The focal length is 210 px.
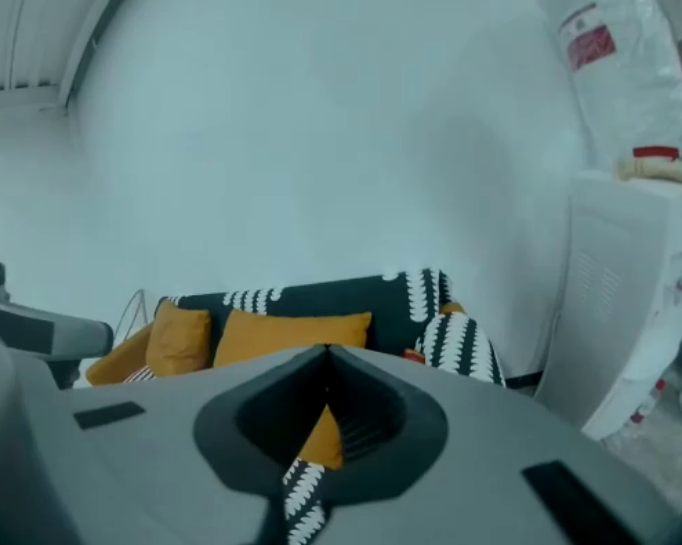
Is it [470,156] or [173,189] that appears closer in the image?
[470,156]

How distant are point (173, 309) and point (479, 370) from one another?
3.751 ft

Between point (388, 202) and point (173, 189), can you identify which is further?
point (173, 189)

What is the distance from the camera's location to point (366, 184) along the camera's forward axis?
49.6 centimetres

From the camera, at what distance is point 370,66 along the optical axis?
0.354 m

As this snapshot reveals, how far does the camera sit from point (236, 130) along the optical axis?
1.697 ft

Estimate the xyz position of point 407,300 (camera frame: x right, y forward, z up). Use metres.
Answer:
(0.173, 0.533, -0.074)

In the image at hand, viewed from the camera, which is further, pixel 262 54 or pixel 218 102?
pixel 218 102

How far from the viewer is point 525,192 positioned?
387 millimetres

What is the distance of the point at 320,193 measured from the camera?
543 mm

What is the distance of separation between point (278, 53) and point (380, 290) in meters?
0.738

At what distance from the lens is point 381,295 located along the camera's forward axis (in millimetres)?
562

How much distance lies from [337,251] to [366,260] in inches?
3.47

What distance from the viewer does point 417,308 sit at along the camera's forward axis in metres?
0.524

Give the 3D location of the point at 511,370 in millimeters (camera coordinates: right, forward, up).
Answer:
(619, 627, -378)

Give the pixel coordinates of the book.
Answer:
(412, 355)

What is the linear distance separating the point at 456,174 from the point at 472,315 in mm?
406

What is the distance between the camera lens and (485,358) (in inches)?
13.87
